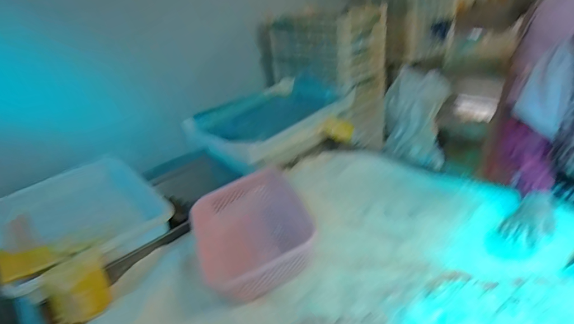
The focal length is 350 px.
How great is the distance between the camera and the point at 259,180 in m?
0.788

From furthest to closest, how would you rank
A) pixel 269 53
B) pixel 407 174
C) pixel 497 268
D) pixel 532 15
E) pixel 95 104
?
1. pixel 532 15
2. pixel 269 53
3. pixel 407 174
4. pixel 95 104
5. pixel 497 268

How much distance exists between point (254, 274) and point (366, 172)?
19.53 inches

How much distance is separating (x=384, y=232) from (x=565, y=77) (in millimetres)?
539

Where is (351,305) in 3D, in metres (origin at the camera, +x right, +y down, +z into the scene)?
(0.114, 0.252, 0.620)

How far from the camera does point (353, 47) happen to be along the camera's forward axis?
150.6 cm

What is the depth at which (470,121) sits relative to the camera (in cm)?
222.0

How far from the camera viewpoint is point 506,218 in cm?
83.2

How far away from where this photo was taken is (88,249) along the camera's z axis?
68.9 cm

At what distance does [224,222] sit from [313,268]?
224 millimetres

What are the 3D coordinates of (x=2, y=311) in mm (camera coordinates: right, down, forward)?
(-509, 268, 630)

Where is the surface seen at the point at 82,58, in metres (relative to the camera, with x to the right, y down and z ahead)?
(-0.359, -0.181, 0.619)

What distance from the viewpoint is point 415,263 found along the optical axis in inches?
28.67

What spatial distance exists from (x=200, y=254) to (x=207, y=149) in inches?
14.57

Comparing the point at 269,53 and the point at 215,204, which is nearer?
the point at 215,204

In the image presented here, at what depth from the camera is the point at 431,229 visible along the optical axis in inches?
32.96

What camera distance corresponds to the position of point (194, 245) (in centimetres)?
76.5

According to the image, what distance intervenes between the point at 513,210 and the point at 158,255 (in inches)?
32.90

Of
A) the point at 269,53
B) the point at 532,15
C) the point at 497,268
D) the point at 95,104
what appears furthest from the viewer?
the point at 532,15

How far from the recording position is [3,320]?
2.053 ft

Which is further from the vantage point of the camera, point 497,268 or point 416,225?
point 416,225

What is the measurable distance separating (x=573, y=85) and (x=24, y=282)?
1186 millimetres

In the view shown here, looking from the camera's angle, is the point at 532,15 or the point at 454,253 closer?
the point at 454,253
